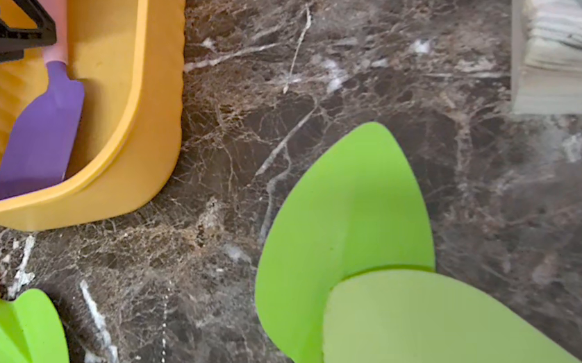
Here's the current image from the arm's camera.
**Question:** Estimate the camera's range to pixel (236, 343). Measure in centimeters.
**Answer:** 22.4 centimeters.

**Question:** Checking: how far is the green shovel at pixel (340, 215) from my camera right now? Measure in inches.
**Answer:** 8.5 inches.

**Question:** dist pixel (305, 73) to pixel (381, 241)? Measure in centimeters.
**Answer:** 9.9 centimeters.

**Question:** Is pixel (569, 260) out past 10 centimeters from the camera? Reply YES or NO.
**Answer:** YES.

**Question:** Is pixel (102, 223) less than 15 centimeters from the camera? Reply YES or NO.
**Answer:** NO.

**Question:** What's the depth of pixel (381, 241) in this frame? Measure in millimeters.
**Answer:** 213 millimeters.

